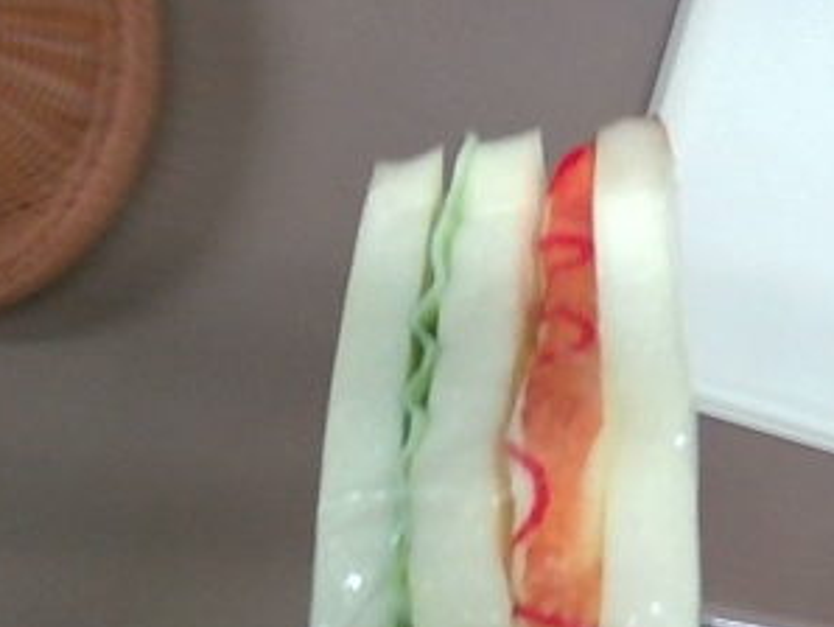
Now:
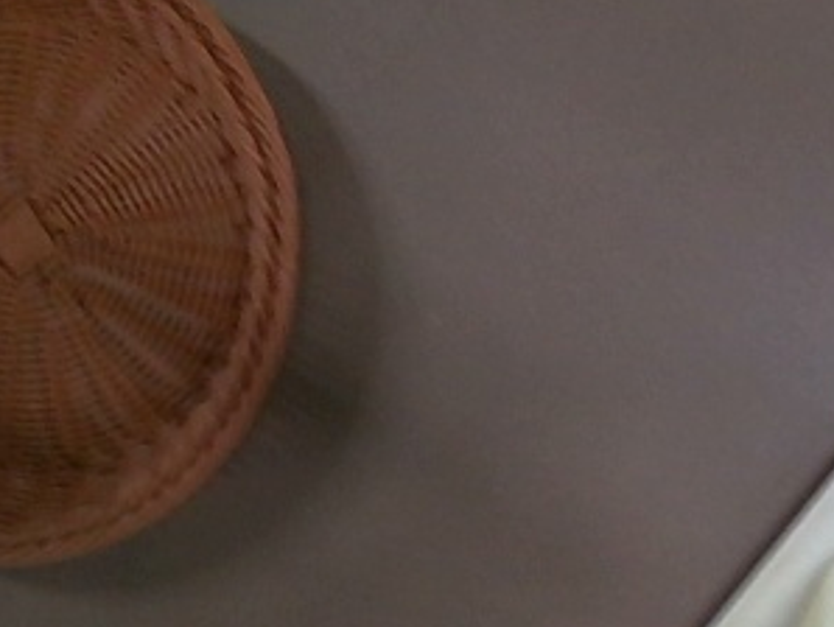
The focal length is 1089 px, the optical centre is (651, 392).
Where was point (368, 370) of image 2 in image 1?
[253, 20]
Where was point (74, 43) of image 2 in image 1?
out of view
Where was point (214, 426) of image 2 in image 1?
[126, 98]
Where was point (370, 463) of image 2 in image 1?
[292, 106]
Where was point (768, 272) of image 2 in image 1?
out of view
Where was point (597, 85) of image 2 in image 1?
out of view
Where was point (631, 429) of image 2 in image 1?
out of view
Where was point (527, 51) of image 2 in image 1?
out of view
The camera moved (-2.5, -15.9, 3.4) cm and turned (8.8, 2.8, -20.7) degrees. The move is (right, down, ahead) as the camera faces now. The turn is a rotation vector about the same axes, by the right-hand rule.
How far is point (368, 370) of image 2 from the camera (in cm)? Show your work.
In image 1: (253, 20)
Lens distortion: small
Without the rotation = (253, 20) rotated by (-8.8, -2.8, 20.7) degrees = (338, 71)
Shift in y = 71 - 370 = -299 px
Pixels from centre = 71 - 392 = -321 px
Depth = (focal length * move down - pixels from centre * move ahead) / shift = (1089 * (-15.9) - (-321) * 3.4) / (-299) = (-17315.1 - (-1091.4)) / (-299) = -16223.7 / (-299) = 54.3 cm
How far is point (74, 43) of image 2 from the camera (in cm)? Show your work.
In image 1: out of view, so can't triangulate
Depth ≈ 50.5 cm
